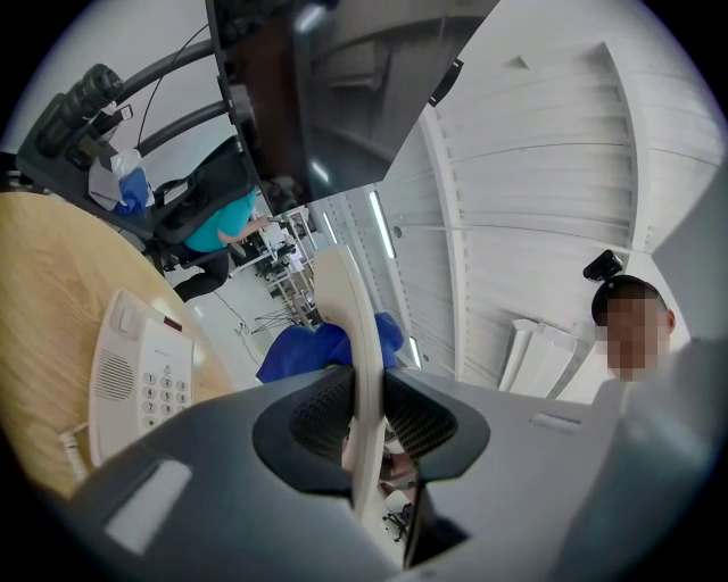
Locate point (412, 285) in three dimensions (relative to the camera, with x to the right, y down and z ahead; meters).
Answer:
(0.968, 0.021, 3.523)

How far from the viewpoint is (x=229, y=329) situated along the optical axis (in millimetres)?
1561

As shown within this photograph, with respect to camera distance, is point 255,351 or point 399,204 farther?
point 399,204

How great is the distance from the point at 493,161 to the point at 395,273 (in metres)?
2.723

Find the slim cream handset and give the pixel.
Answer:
(344, 301)

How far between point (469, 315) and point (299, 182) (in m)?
2.776

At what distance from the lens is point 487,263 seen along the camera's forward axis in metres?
1.843

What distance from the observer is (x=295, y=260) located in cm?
417.9

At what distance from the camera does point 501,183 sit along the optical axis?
1298 millimetres

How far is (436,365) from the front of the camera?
3.889 metres

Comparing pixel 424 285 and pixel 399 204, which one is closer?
pixel 399 204

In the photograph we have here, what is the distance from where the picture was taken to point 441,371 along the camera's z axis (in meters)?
3.721

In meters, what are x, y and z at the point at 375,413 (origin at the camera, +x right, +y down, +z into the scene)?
(0.006, 0.083, 0.095)

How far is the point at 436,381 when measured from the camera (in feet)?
0.260

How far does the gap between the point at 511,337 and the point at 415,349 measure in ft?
8.183

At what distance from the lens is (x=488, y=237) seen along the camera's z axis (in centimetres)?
169.4

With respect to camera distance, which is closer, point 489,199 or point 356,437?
point 356,437

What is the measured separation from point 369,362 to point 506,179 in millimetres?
2070
